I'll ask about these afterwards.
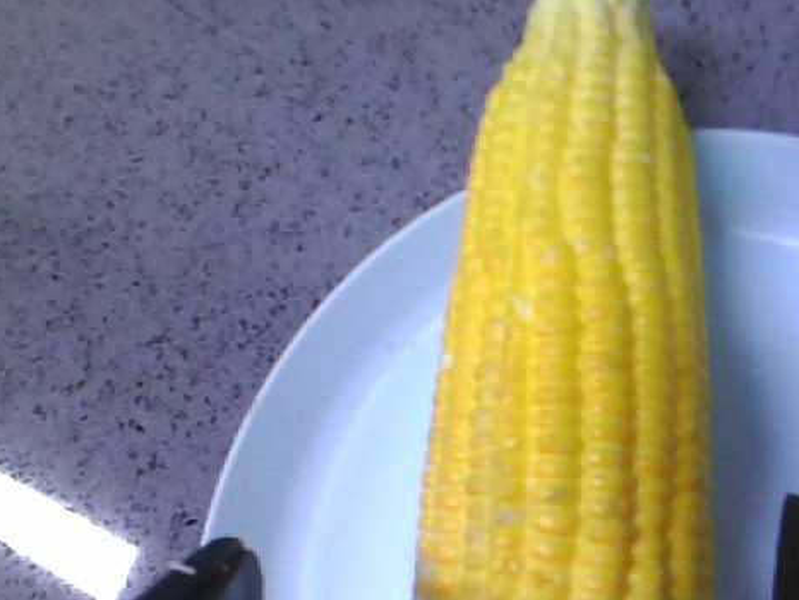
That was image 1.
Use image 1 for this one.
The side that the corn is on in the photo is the right.
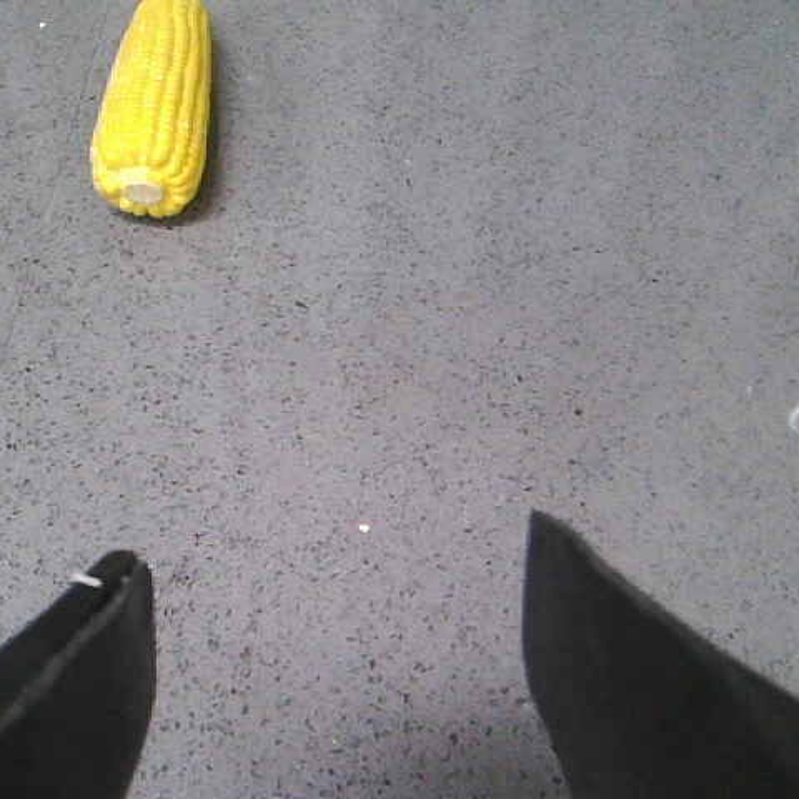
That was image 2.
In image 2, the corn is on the left.
